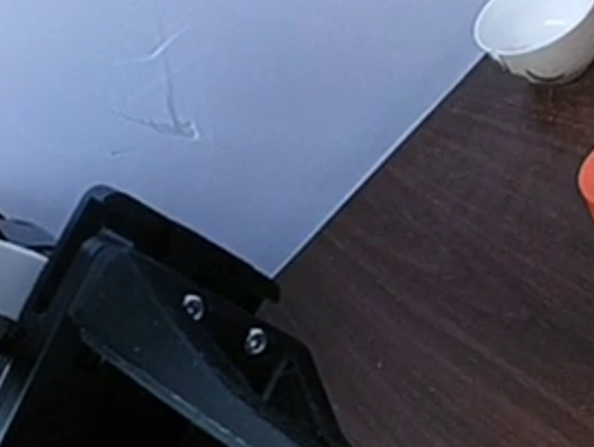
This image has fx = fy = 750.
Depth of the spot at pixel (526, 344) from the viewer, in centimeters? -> 47.4cm.
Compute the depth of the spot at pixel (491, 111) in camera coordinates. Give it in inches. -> 25.5in.
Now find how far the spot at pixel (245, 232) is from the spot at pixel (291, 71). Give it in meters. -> 0.164m.
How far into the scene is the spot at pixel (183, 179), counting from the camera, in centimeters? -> 69.2cm.
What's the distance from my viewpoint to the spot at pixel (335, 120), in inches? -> 28.9in.
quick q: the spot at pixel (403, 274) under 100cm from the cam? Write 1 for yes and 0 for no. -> 1
